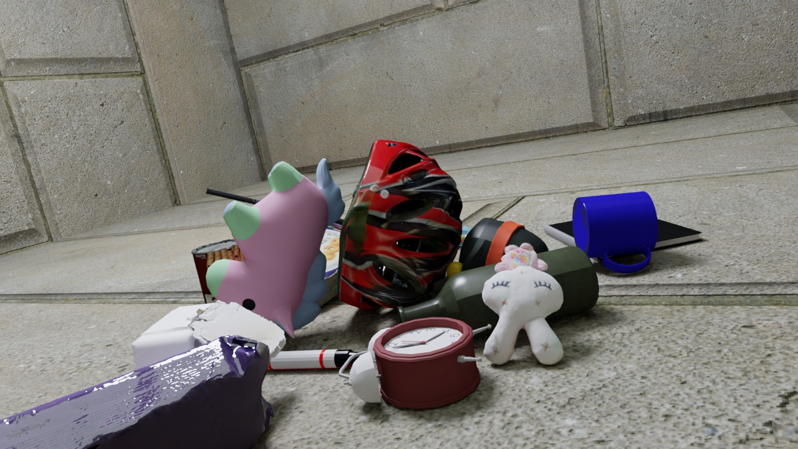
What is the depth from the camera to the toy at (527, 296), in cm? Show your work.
Edges: (506, 246), (505, 363)
Physical size across the line of sight ≈ 11.2 cm
Size in the image = √((506 − 505)² + (363 − 246)²) = 117 px
Focal length ≈ 570 px
Distance from the camera = focal length × physical size ÷ size in the image = 570 × 11.2 ÷ 117 = 54.6 cm
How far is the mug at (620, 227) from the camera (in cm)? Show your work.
Edges: (573, 231), (658, 231)
Physical size across the line of sight ≈ 10.9 cm
Size in the image = 658 − 573 = 85 px
Distance from the camera = focal length × physical size ÷ size in the image = 570 × 10.9 ÷ 85 = 73.1 cm
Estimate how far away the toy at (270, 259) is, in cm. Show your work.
Edges: (322, 158), (275, 323)
Physical size across the line of sight ≈ 21.0 cm
Size in the image = √((322 − 275)² + (323 − 158)²) = 172 px
Distance from the camera = focal length × physical size ÷ size in the image = 570 × 21.0 ÷ 172 = 69.6 cm
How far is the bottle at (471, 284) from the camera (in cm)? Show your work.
Edges: (400, 320), (596, 273)
Physical size across the line of sight ≈ 21.3 cm
Size in the image = √((596 − 400)² + (320 − 273)²) = 202 px
Distance from the camera = focal length × physical size ÷ size in the image = 570 × 21.3 ÷ 202 = 60.1 cm
